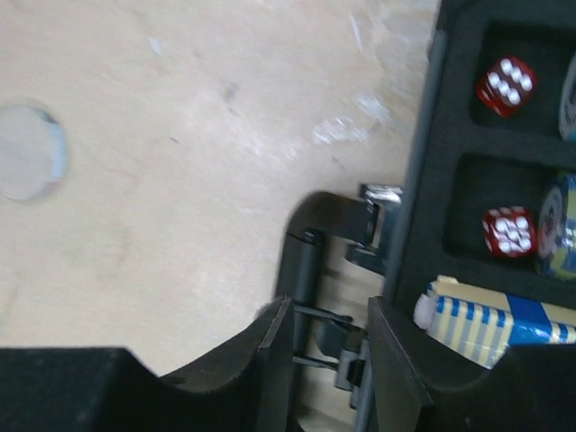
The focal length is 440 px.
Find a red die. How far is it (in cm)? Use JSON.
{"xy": [509, 222], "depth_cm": 17.3}
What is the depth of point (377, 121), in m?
0.23
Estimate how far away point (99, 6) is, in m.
0.25
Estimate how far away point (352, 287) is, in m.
0.23
